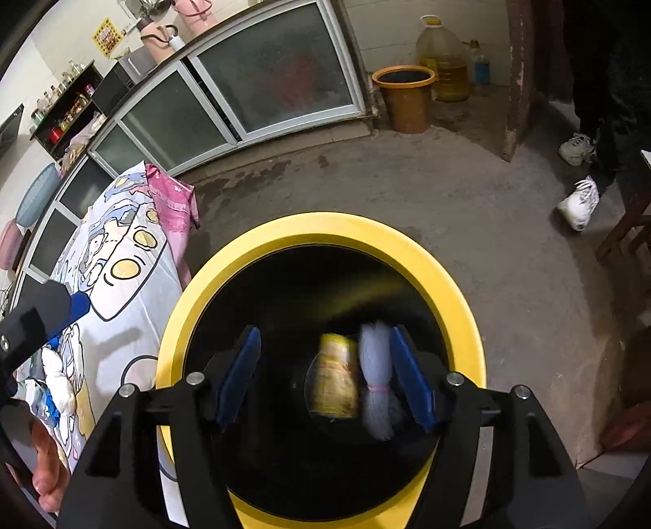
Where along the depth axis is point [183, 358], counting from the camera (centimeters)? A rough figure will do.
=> Approx. 21 cm.
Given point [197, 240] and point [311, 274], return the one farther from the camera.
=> Point [197, 240].
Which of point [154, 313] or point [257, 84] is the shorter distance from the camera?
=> Point [154, 313].
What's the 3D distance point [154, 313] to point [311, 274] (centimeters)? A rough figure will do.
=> Approx. 20 cm.
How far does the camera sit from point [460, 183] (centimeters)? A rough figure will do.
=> Approx. 75 cm.
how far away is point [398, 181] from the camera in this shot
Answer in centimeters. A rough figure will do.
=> Approx. 84 cm.
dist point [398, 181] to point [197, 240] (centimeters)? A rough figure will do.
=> Approx. 93 cm.
